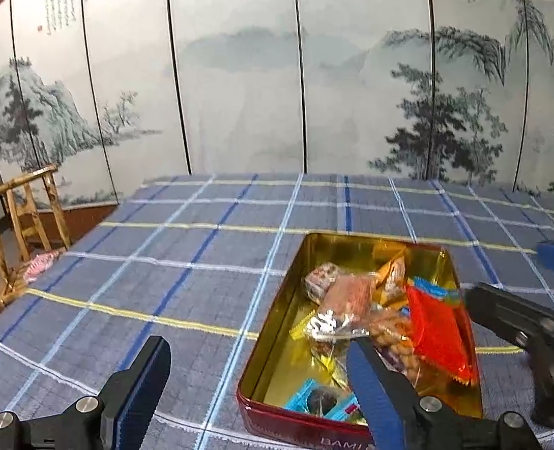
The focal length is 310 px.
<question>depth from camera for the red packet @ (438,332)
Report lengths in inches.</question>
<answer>Approx. 8.6 in</answer>
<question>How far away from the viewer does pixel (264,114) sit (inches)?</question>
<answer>Approx. 45.9 in</answer>
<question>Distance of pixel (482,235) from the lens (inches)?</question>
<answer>Approx. 17.9 in</answer>
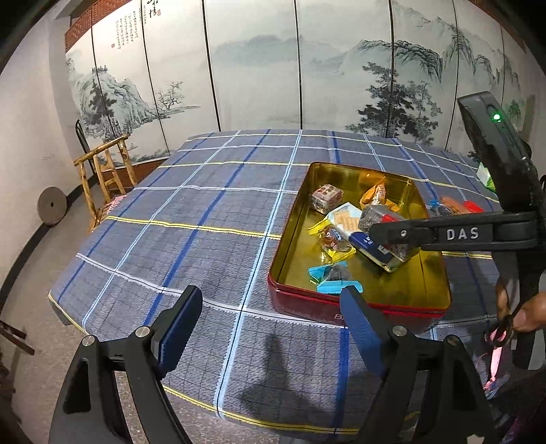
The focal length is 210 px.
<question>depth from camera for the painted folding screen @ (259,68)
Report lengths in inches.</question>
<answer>Approx. 34.2 in</answer>
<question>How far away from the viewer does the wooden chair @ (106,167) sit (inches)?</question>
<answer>Approx. 36.6 in</answer>
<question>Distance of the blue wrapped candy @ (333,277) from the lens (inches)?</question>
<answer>Approx. 7.5 in</answer>
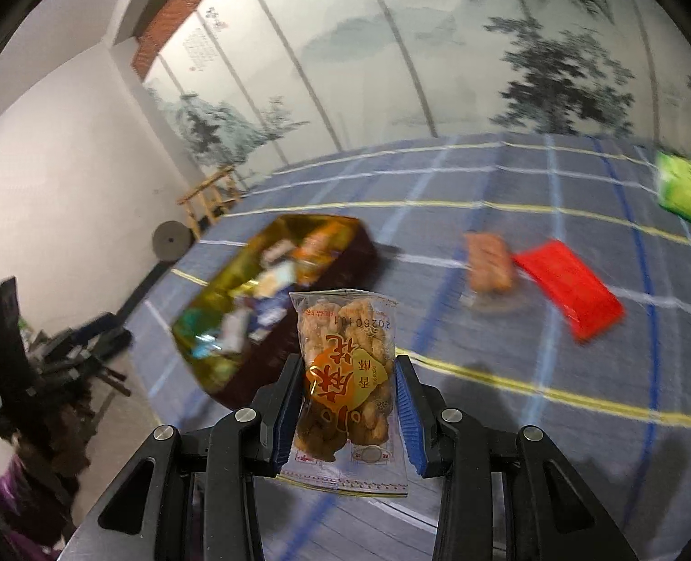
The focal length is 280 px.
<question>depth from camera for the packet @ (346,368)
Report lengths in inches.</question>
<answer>Approx. 4.2 in</answer>
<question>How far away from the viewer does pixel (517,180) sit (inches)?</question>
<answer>Approx. 12.6 in</answer>
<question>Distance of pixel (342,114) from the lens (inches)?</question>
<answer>Approx. 44.7 in</answer>
